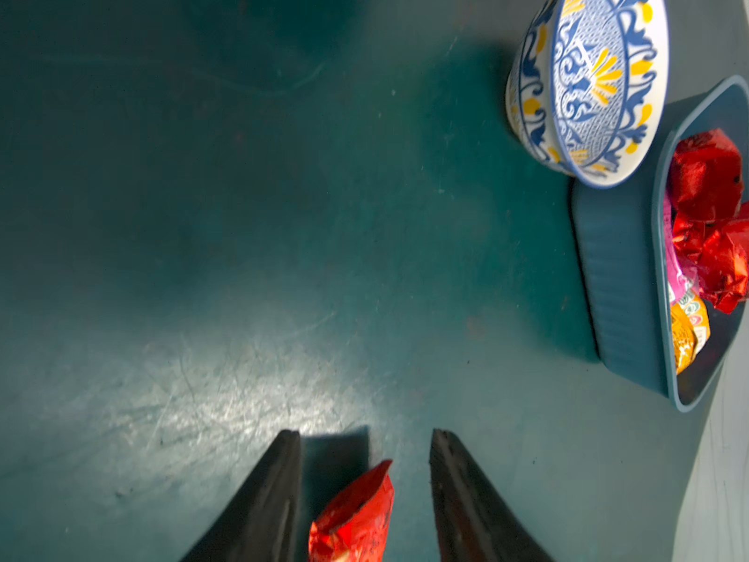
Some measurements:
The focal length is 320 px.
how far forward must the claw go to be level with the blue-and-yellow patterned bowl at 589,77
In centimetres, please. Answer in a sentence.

Depth-wise, along the approach, the blue-and-yellow patterned bowl at 589,77 lies in front of the fingers by 17.5 cm.

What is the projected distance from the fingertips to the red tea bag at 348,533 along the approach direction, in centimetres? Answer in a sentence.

In the gripper's forward direction, the gap from the tips to the red tea bag at 348,533 measures 2.4 cm.

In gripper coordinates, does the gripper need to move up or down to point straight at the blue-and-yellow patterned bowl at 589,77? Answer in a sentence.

In the gripper frame, pointing straight at the blue-and-yellow patterned bowl at 589,77 requires the gripper to move up.

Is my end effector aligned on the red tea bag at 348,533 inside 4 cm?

No

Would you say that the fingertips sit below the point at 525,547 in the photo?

No.

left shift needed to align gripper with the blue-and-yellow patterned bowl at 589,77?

No

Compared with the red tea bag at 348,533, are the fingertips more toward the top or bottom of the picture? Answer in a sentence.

The fingertips are nearer the top of the picture than the red tea bag at 348,533.

